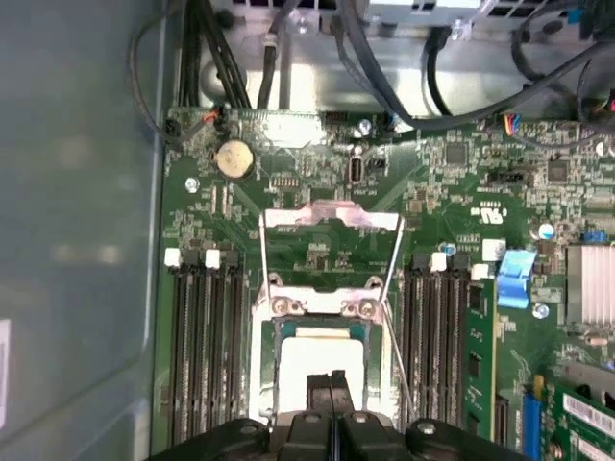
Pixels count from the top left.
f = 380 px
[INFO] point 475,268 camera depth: 0.19 metres
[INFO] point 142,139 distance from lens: 0.19 metres
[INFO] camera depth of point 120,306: 0.17 metres
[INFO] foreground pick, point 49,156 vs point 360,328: Point 49,156
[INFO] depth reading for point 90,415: 0.15 metres
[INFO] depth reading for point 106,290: 0.16 metres
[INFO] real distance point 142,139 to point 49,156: 0.07 metres
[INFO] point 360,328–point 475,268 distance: 0.07 metres
